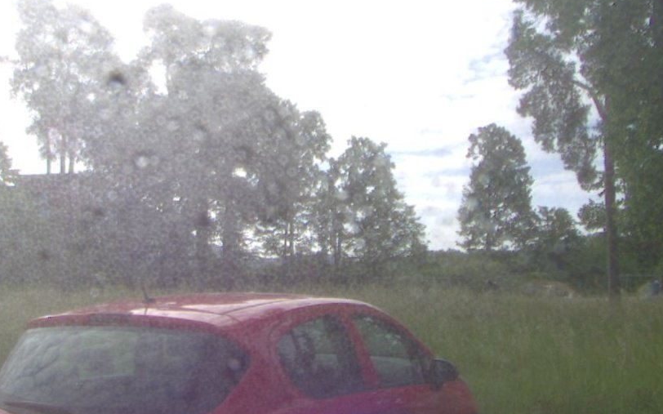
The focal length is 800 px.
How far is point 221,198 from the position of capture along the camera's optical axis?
6644cm

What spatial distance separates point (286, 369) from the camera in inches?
132

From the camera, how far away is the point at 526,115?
47.4 meters

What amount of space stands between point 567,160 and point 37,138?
34147 millimetres

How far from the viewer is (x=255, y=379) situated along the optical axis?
10.3 feet

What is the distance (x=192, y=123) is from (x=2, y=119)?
78.6ft

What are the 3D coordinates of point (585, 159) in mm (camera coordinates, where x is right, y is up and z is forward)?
(13334, 2324, 46131)

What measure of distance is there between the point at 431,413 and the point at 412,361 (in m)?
0.36

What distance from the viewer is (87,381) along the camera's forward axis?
136 inches

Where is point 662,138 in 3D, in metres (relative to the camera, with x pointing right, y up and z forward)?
(9.39, 1.83, 25.28)

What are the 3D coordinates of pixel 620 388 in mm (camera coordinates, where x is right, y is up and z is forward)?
(2329, -1439, 6898)

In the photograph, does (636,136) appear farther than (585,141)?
No

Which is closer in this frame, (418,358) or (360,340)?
(360,340)

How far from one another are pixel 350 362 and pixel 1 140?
75.6m

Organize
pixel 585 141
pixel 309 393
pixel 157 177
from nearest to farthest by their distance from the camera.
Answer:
pixel 309 393 → pixel 585 141 → pixel 157 177

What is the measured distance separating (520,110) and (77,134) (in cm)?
2609

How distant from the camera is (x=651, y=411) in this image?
6.49m

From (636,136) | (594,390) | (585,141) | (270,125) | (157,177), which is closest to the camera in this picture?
(594,390)

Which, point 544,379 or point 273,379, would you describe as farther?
point 544,379

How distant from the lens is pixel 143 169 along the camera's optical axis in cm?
6985

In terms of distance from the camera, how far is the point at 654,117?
24833 mm

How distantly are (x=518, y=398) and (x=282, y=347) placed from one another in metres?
4.00

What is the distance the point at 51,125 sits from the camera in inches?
1968
